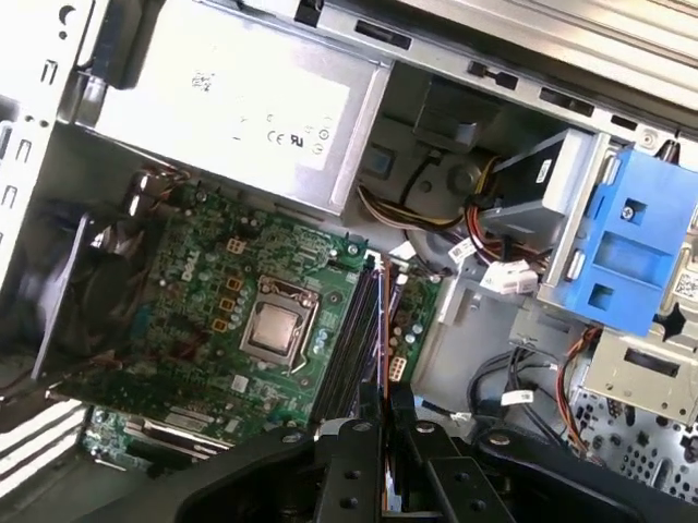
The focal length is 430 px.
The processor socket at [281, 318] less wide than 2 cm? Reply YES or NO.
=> NO.
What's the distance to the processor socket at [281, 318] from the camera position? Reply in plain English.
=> The depth of the processor socket at [281, 318] is 35.5 cm.
